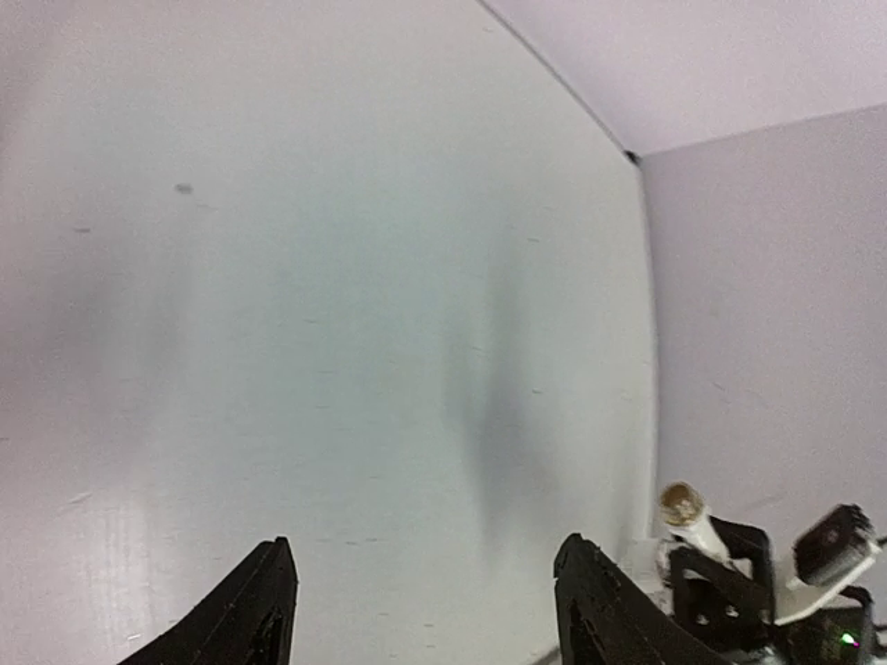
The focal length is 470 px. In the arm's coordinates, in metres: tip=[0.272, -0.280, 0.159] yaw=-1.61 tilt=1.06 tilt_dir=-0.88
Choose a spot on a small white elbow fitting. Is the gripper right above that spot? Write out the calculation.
Small white elbow fitting: pixel (685, 513)
Where the gripper would land: (167, 476)
Gap right in the picture ≈ 0.181 m
Gap up in the picture ≈ -0.028 m
Picture right, in the arm's axes = (cos(yaw), sin(yaw)) = (cos(-1.61), sin(-1.61)) = (-0.039, -0.999)
Picture up, in the arm's axes = (-sin(yaw), cos(yaw)) = (0.999, -0.039)
Move = gap right * picture right + gap up * picture up = 0.181 * (-0.039, -0.999) + (-0.028) * (0.999, -0.039) = (-0.035, -0.180) m
Target = tip + move = (0.272, -0.280) + (-0.035, -0.180) = (0.237, -0.460) m
Distance to move = sqrt((-0.035)^2 + (-0.180)^2) = 0.183 m
Lined up (within 0.02 m)? 0.183 >= 0.02, so no
